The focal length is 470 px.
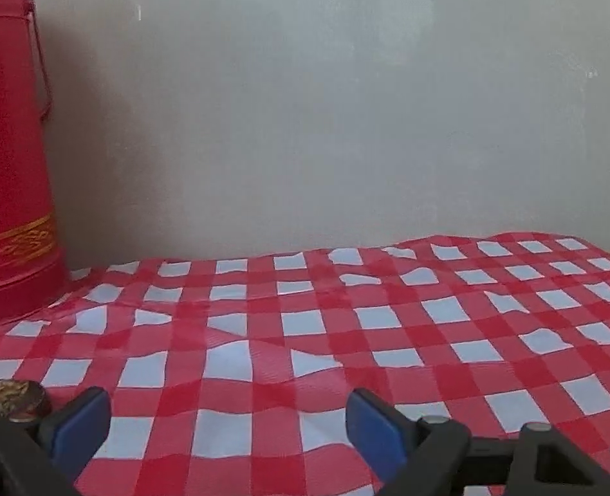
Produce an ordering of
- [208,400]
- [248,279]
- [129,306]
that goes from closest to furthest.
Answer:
[208,400], [129,306], [248,279]

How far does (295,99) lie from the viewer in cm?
47.8

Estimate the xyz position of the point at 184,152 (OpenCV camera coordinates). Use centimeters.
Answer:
(-12.2, -10.0, 48.0)

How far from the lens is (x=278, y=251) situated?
0.521 m

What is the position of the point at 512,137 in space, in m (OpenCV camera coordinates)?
(0.245, -0.130, 0.515)

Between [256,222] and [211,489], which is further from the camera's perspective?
[256,222]

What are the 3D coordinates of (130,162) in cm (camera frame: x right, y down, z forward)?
(-18.0, -9.2, 47.5)

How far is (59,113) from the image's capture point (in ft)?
1.471

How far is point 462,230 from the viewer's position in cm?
54.0

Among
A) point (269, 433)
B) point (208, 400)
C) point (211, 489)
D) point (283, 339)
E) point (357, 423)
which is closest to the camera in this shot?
point (357, 423)

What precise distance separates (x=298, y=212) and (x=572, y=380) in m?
0.328

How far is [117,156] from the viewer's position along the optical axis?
0.471 metres

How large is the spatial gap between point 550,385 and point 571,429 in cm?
4.3

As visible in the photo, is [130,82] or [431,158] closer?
[130,82]

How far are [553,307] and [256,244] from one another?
1.013ft

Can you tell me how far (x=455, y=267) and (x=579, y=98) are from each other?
0.294 meters

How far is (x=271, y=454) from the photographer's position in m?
0.222

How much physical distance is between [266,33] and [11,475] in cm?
47.0

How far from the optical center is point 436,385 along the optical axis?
27.7 centimetres

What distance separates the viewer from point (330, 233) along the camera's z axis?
523mm

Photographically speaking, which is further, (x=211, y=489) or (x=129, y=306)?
(x=129, y=306)

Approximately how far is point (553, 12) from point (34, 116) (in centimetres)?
58.1

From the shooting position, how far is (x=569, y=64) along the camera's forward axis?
49.5cm
